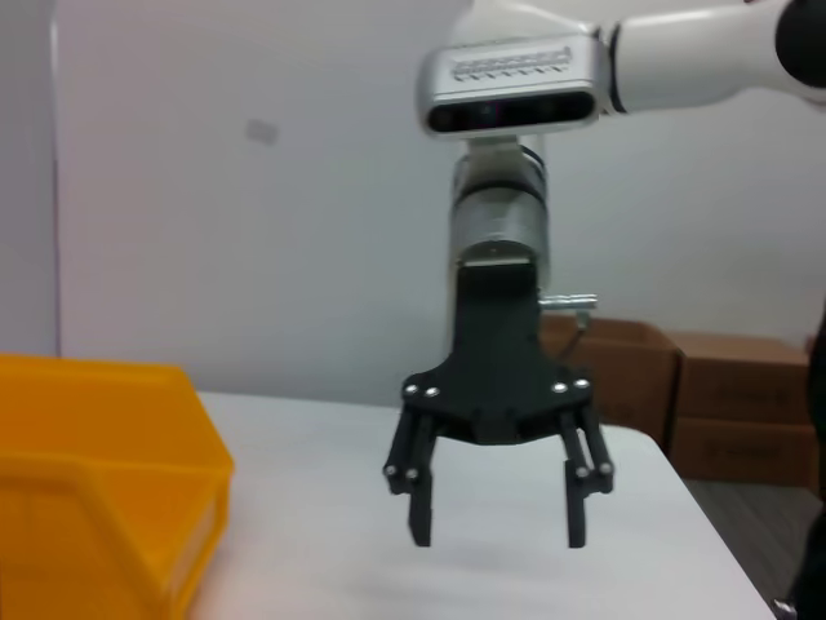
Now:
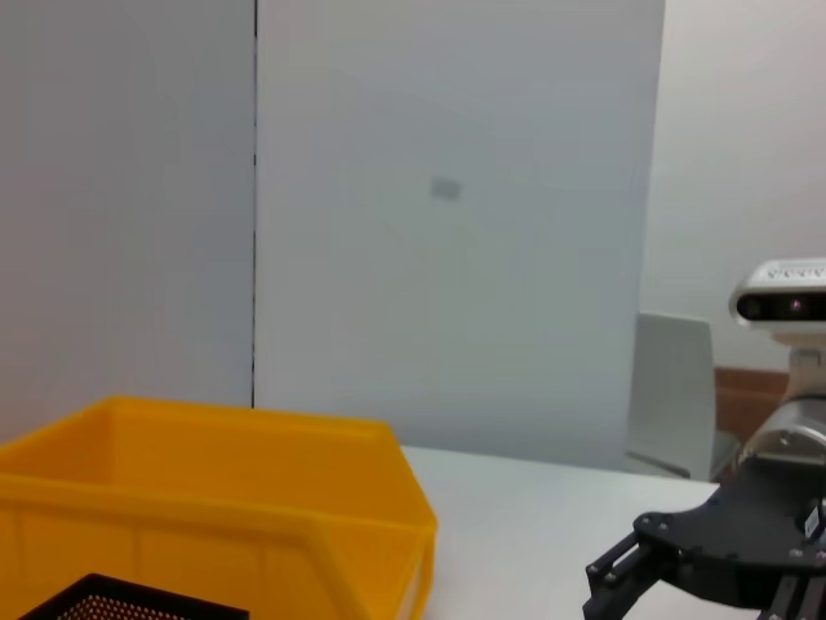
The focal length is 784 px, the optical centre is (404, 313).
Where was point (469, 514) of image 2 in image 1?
[280, 459]
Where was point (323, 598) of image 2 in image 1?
[94, 542]
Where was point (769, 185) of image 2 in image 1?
[593, 146]
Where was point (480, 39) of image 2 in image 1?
out of view
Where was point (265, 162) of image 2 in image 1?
[64, 99]
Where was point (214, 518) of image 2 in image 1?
out of view
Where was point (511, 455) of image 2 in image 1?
[332, 401]
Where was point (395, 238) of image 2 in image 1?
[210, 184]
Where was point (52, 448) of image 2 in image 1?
out of view
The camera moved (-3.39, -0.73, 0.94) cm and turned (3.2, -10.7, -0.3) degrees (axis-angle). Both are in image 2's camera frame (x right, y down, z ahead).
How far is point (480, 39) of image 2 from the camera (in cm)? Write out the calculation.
Match in image 1: out of view, so can't triangulate
Depth ≈ 77.0 cm
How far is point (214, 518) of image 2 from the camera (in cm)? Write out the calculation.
Match in image 1: out of view, so can't triangulate
Depth ≈ 35.2 cm
